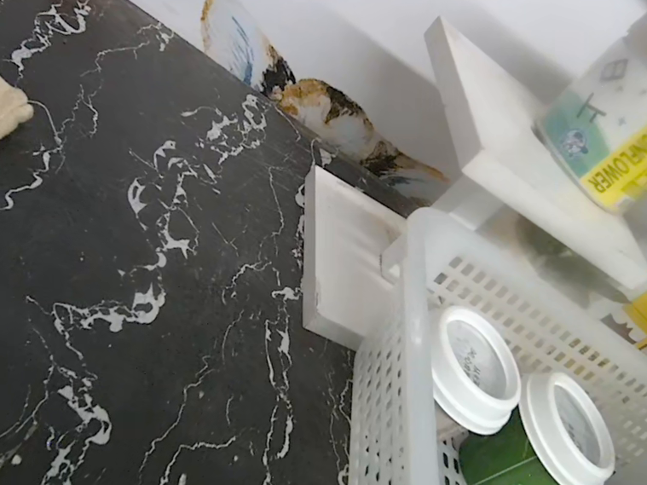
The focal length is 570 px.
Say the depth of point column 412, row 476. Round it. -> 24 centimeters
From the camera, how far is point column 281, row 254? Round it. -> 41 centimeters
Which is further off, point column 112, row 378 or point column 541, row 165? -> point column 541, row 165
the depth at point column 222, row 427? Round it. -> 30 centimeters
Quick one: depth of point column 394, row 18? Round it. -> 50 centimeters
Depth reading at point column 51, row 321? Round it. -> 27 centimeters
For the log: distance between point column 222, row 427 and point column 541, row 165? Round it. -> 23 centimeters
